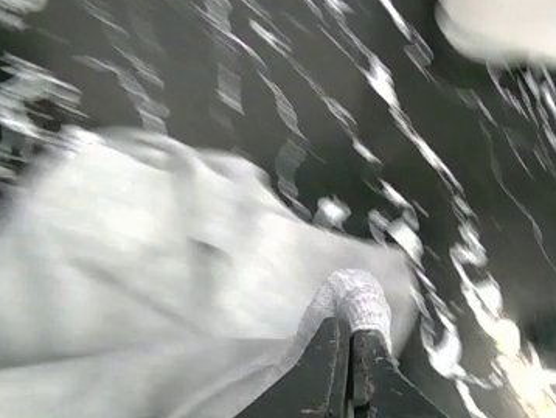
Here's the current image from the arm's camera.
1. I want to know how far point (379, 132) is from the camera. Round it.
Around 15 inches.
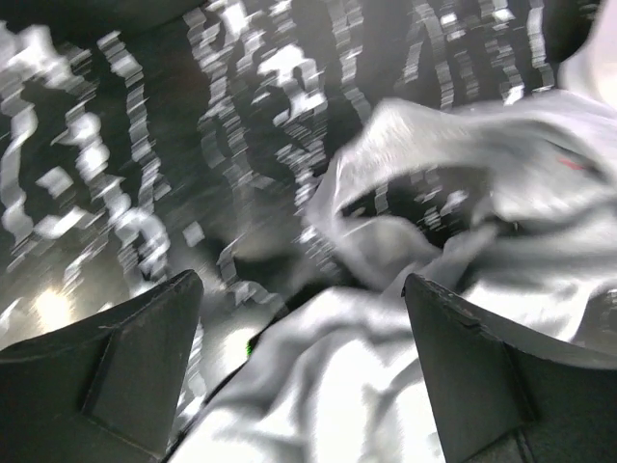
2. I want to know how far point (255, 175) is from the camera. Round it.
Around 9 inches.
